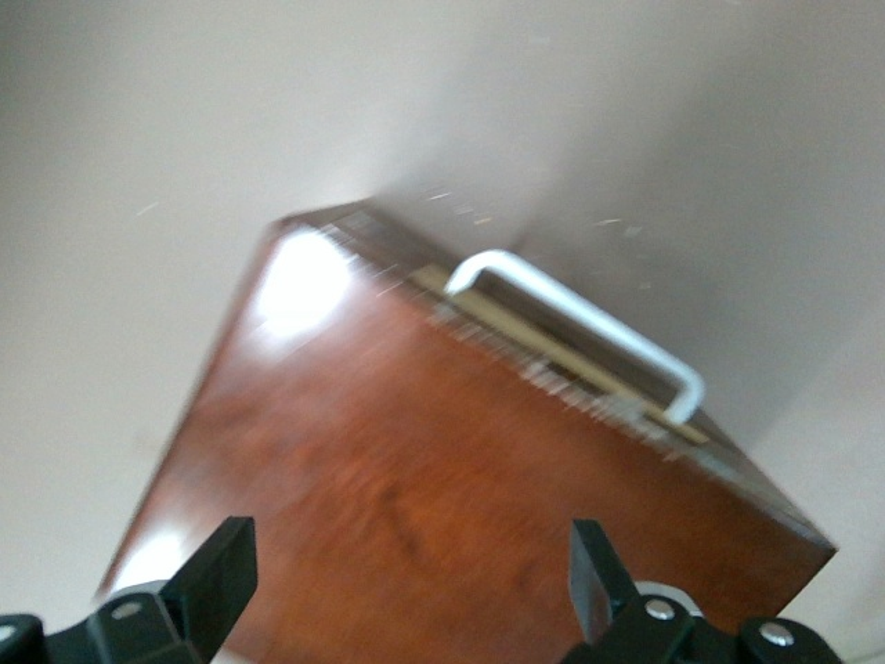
what sideways move puts the gripper in line with the handle @ 508,266? -> Right: 5.0 cm.
Is the gripper going to be short of the handle @ 508,266 even after moving 8 cm in the direction it points? Answer yes or no. -> Yes.
To center the gripper's aim on the handle @ 508,266, which vertical direction in the camera picture? -> Up.
